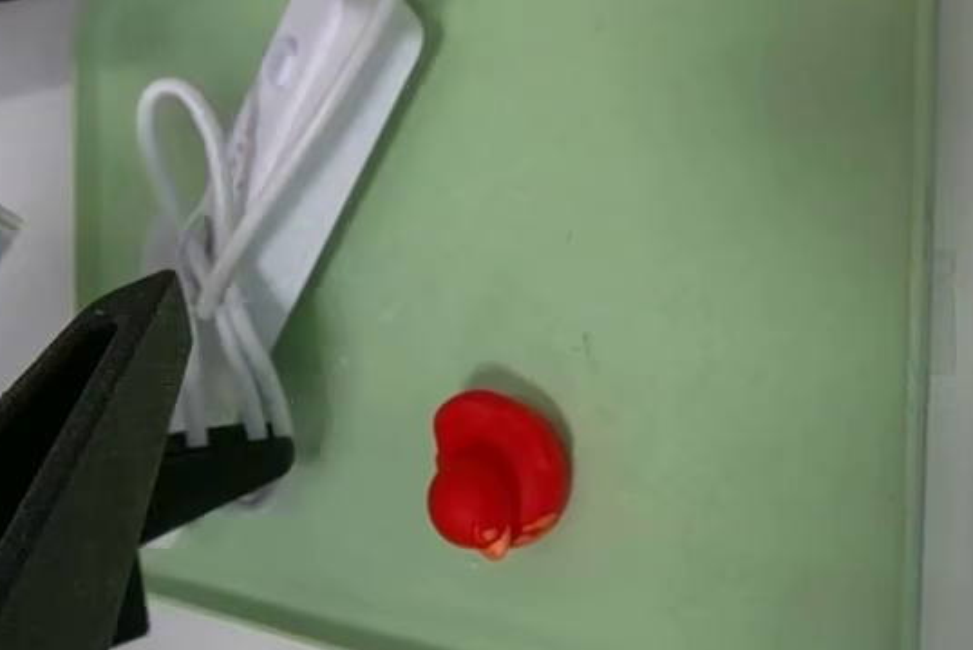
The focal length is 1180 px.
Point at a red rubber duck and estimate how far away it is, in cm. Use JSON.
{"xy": [501, 462], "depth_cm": 35.1}
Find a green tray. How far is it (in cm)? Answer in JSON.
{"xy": [632, 245], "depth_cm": 34.9}
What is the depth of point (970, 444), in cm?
29.0
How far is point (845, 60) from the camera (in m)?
0.31
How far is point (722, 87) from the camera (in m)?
0.33
